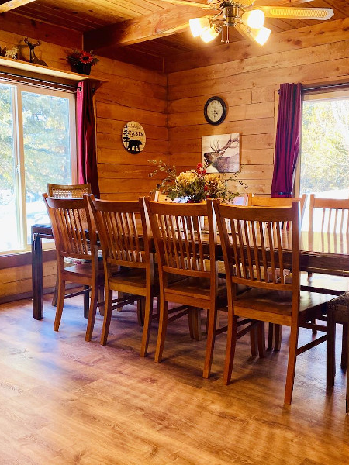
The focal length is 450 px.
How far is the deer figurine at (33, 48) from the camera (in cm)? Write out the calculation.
Edges: (24, 38), (46, 65)
Physical span: about 32.4 cm
Apparent span = sqrt((46 - 24)^2 + (65 - 38)^2) = 35 px
Distance = focal length * physical span / apparent span = 450 * 32.4 / 35 = 416.6 cm
